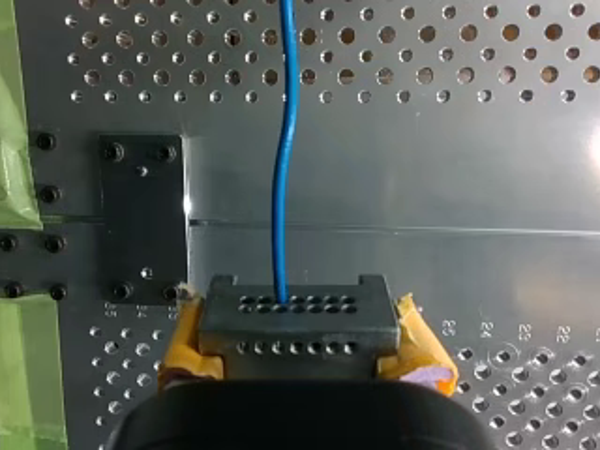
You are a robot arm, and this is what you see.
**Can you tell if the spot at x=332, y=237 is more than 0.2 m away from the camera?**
Yes.

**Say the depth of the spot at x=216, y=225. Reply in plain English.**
The camera is separated from the spot at x=216, y=225 by 0.321 m.

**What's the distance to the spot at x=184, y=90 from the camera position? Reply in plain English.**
From the viewpoint of this photo, the spot at x=184, y=90 is 0.308 m away.

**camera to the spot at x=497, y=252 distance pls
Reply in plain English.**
The distance from the camera to the spot at x=497, y=252 comes out to 0.305 m.

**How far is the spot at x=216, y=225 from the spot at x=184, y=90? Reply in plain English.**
Going straight from the spot at x=216, y=225 to the spot at x=184, y=90 covers 0.076 m.

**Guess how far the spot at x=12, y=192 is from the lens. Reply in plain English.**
From the viewpoint of this photo, the spot at x=12, y=192 is 0.328 m away.

